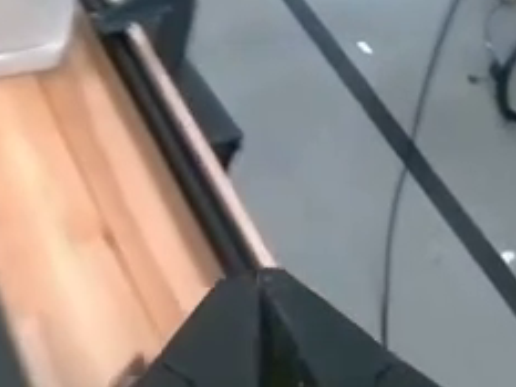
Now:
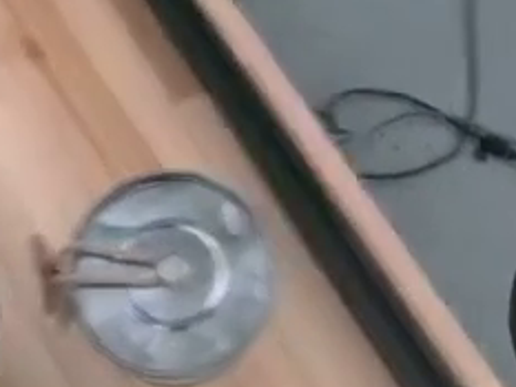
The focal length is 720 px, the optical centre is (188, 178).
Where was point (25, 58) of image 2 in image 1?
[102, 241]
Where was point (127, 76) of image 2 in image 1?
[177, 269]
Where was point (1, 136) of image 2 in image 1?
[78, 294]
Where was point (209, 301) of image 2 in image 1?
out of view
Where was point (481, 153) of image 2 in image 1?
out of view
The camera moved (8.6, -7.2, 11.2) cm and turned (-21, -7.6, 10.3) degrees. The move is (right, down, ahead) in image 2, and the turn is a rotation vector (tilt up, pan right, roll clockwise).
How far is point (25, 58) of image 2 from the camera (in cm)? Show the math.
In image 1: (102, 241)
Lens distortion: small
Corrected for the turn = (102, 241) rotated by (21, 7.6, -10.3) degrees = (186, -21)
Parallax in x = 186 − 25 = 161 px
Pixels from centre = 186 − 188 = -2 px
Depth = (focal length × move right − pixels from centre × move ahead) / parallax = (720 × 8.6 − (-2) × 11.2) / 161 = (6192 − (-22.4)) / 161 = 6214.4 / 161 = 38.6 cm
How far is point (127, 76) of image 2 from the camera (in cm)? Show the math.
In image 1: (177, 269)
Lens distortion: small
Corrected for the turn = (177, 269) rotated by (21, 7.6, -10.3) degrees = (267, -6)
Parallax in x = 267 − 127 = 140 px
Pixels from centre = 267 − 188 = 79 px
Depth = (focal length × move right − pixels from centre × move ahead) / parallax = (720 × 8.6 − 79 × 11.2) / 140 = (6192 − 884.8) / 140 = 5307.2 / 140 = 37.9 cm
